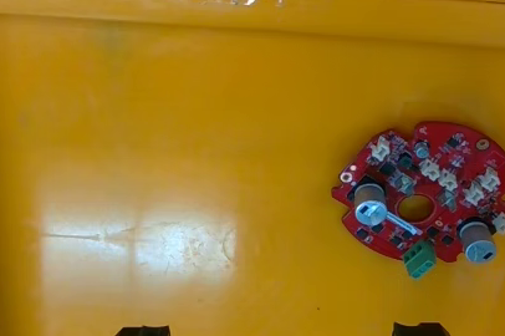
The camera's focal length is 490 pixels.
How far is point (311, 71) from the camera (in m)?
0.24
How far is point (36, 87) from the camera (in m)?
0.24
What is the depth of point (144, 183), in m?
0.26
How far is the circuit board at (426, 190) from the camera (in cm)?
25.4
